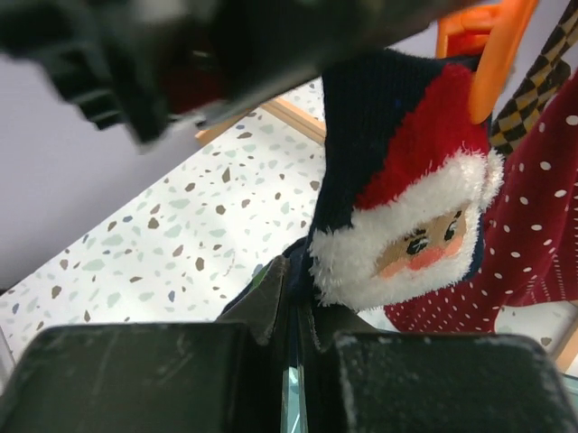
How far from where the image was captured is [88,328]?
0.034 metres

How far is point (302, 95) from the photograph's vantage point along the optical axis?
2.169 ft

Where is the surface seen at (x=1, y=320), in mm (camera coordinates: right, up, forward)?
(-412, -138, 490)

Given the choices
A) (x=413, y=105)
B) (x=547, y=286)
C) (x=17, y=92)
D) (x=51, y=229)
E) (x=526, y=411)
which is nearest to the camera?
(x=526, y=411)

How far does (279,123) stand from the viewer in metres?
0.628

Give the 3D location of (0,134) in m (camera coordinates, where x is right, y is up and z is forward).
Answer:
(-0.374, 0.110, 0.444)

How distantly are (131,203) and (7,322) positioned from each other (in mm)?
233

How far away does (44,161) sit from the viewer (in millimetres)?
496

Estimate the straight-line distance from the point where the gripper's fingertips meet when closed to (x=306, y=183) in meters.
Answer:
0.403

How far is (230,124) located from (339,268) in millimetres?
598

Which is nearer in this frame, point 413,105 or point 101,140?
point 413,105

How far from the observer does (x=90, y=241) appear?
0.544 meters

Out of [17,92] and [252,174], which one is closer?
[17,92]

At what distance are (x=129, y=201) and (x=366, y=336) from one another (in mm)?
624

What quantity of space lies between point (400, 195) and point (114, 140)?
564mm

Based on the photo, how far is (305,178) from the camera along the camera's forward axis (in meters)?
0.551

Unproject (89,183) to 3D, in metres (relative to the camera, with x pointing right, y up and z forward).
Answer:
(-0.326, 0.061, 0.557)

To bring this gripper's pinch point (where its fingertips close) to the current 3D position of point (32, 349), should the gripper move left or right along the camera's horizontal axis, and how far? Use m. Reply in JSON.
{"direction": "left", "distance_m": 0.023}

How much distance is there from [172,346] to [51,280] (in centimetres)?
60.1

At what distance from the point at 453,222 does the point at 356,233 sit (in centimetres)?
2.8

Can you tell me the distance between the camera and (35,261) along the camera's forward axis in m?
0.565

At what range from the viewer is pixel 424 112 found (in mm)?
83

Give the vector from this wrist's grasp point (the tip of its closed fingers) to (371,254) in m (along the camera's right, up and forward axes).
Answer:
(0.021, 0.009, -0.057)

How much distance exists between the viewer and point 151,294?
0.480 m

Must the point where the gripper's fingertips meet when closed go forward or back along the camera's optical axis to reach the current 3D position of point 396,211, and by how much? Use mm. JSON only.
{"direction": "back", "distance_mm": 60}

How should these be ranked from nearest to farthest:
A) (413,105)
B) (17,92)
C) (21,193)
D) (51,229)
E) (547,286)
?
1. (413,105)
2. (547,286)
3. (17,92)
4. (21,193)
5. (51,229)

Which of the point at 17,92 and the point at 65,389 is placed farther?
the point at 17,92
